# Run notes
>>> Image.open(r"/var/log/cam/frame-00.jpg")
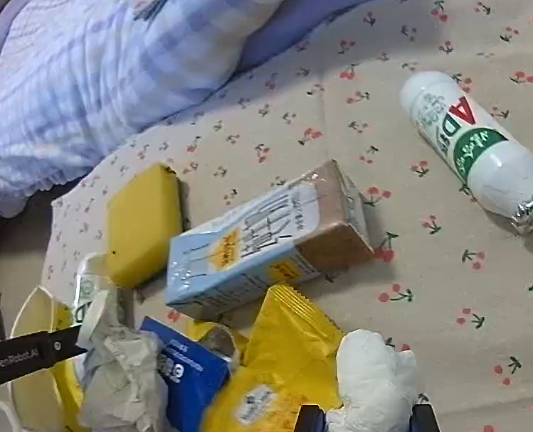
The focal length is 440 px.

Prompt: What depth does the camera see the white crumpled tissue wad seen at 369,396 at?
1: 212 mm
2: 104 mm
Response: 2

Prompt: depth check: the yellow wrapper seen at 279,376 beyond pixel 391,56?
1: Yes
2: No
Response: 2

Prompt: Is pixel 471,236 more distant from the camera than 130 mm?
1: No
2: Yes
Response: 2

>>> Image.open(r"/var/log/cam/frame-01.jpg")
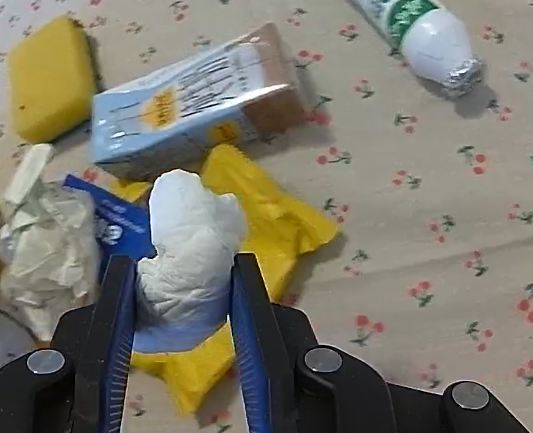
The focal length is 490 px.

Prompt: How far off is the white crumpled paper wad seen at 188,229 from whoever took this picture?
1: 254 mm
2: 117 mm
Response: 2

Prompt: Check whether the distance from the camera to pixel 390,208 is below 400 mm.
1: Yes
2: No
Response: 1

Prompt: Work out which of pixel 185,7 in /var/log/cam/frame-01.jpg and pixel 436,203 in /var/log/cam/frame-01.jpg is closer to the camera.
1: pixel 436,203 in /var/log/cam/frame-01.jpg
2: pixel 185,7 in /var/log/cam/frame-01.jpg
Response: 1

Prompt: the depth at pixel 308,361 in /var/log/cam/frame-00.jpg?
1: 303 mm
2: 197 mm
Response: 2

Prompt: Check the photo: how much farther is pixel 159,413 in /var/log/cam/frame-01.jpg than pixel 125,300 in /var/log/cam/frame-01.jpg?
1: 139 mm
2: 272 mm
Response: 1

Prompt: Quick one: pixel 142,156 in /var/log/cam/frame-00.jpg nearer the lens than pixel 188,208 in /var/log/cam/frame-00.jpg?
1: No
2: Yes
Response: 1

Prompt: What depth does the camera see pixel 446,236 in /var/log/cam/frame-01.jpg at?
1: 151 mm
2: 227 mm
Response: 2

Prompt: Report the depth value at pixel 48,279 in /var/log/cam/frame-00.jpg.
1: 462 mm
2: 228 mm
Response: 1

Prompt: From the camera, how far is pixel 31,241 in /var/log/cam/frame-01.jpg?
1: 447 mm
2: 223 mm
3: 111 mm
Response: 2

